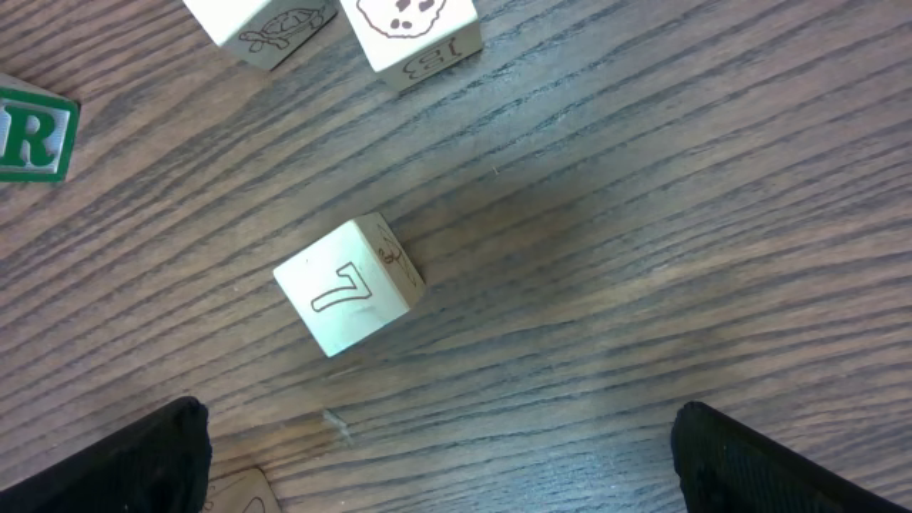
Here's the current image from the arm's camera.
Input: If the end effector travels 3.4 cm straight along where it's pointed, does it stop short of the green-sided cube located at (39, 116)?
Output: yes
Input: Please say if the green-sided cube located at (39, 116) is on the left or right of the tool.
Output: left
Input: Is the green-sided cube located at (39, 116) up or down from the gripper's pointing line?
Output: up
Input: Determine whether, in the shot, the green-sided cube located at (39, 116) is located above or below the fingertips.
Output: above
